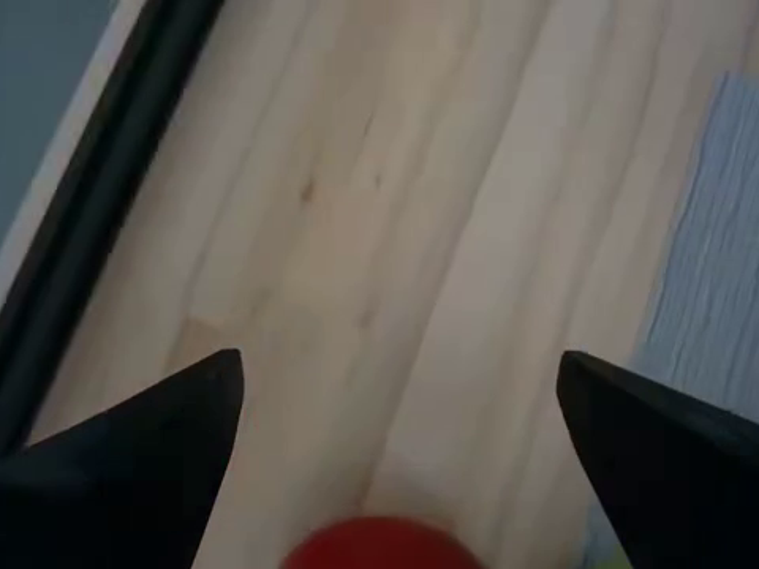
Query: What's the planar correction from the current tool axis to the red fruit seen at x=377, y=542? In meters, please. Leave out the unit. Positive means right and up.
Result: -0.006, -0.070
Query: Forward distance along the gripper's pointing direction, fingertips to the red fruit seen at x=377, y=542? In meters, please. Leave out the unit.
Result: 0.023
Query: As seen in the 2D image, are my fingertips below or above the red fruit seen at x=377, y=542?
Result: above
